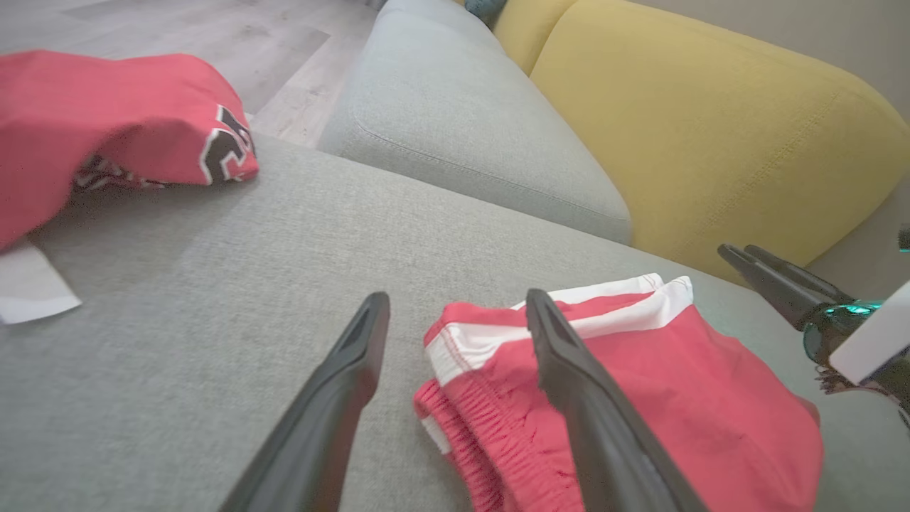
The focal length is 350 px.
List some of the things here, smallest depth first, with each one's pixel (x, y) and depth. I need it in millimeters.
- red folded garment: [743, 441]; 183 mm
- gray yellow sofa: [672, 136]; 662 mm

